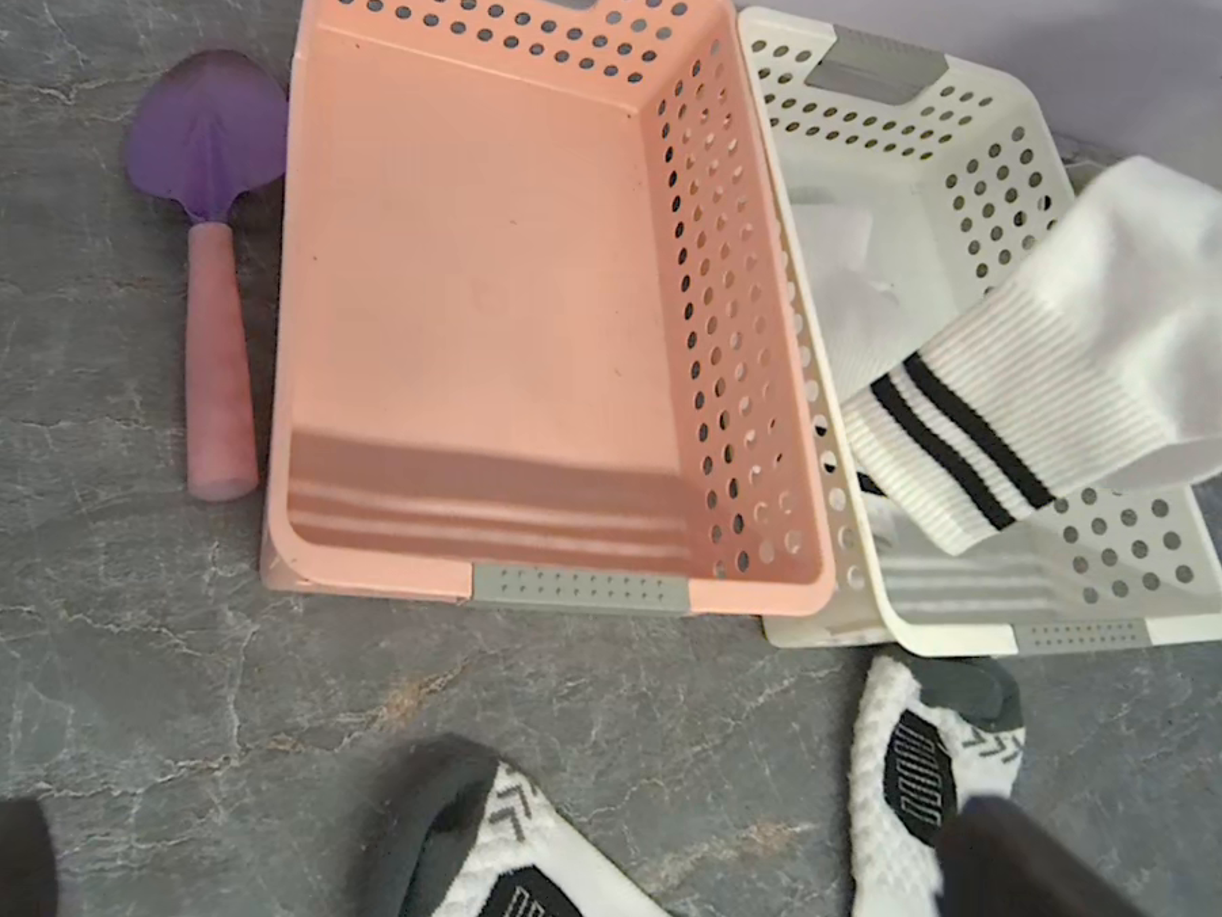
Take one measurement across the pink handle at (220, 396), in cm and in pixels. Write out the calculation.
Real span ≈ 10.4 cm
Edge pixels: (217, 222), (223, 499)
Apparent span = √((223 - 217)² + (499 - 222)²) = 277 px
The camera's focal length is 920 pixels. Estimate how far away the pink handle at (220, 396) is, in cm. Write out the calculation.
Distance from the camera = focal length · real span / apparent span = 920 · 10.4 / 277 = 34.5 cm
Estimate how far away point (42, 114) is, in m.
0.395
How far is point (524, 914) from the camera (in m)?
0.311
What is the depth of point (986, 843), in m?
0.089
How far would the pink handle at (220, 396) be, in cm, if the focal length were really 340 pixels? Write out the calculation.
Distance from the camera = focal length · real span / apparent span = 340 · 10.4 / 277 = 12.8 cm
